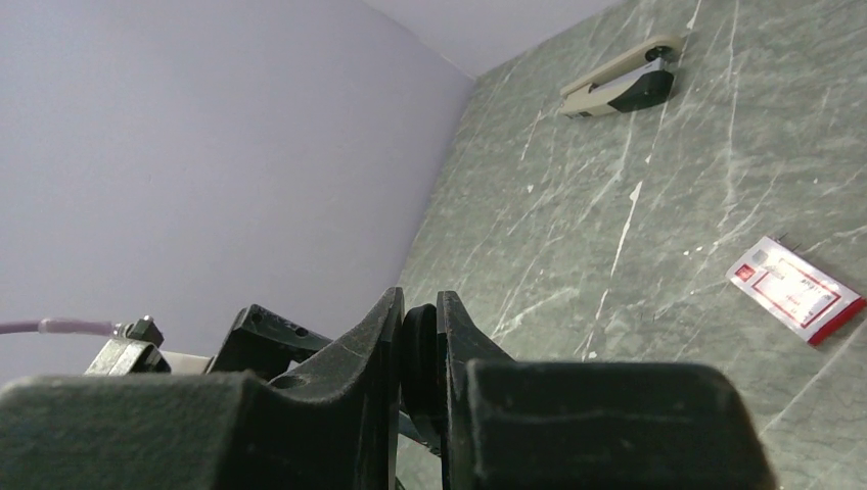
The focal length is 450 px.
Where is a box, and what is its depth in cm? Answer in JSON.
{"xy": [799, 293], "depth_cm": 27.5}
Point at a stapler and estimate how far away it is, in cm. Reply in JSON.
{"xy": [627, 86], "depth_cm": 46.3}
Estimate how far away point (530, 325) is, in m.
0.49
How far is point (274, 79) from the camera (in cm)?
77.2
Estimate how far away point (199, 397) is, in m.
0.03
